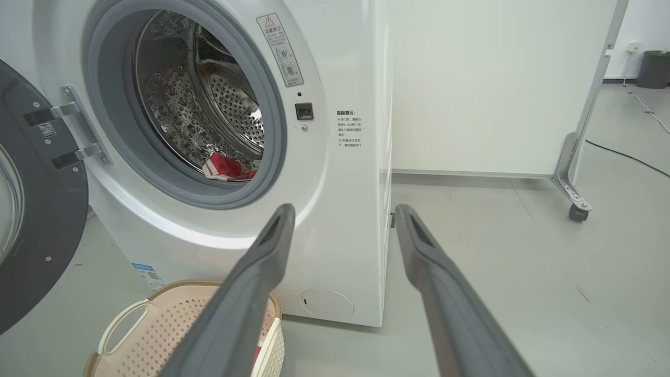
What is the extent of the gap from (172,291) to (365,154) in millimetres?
456

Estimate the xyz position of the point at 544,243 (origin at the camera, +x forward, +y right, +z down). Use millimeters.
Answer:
(679, 566, 153)

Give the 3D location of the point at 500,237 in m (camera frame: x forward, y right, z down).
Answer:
(0.712, 0.462, 0.142)

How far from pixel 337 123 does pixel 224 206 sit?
0.244 metres

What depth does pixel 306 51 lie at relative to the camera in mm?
270

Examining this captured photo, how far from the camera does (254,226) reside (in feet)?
1.421

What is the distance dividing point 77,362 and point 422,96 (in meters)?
1.064

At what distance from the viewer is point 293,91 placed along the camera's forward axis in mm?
298

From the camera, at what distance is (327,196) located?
34.6 cm

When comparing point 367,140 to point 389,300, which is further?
point 389,300

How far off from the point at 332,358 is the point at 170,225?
1.265 feet

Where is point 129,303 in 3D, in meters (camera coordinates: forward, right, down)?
(0.617, -0.509, 0.289)

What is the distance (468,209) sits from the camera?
824 millimetres

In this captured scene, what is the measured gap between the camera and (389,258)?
668mm

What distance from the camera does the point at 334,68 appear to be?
0.260m

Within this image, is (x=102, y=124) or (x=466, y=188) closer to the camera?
(x=102, y=124)

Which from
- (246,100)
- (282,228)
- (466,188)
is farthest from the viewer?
(466,188)

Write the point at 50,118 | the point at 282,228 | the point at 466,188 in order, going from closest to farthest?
1. the point at 282,228
2. the point at 50,118
3. the point at 466,188

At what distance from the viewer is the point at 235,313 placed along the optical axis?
0.058 metres

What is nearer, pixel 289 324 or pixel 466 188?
pixel 289 324

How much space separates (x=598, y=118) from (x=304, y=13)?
187.5 cm

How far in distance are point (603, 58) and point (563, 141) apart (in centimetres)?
23.9

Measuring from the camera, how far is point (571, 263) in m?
0.614
